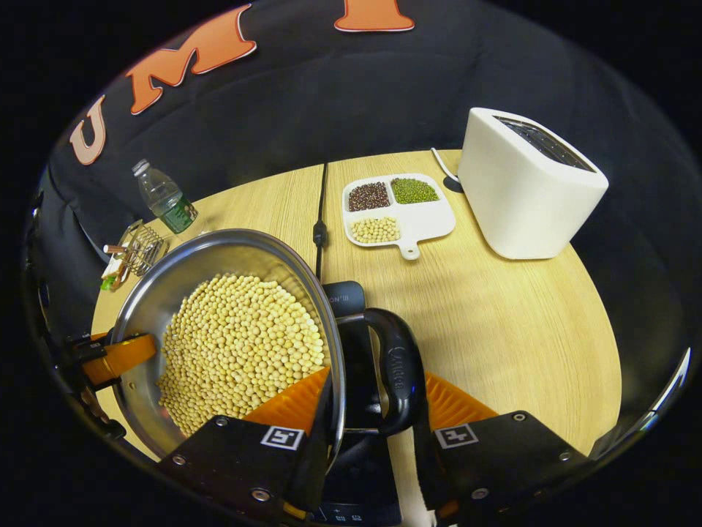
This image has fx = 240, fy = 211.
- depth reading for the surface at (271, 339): 17.0 cm
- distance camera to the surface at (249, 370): 15.4 cm
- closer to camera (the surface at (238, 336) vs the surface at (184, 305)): the surface at (238, 336)
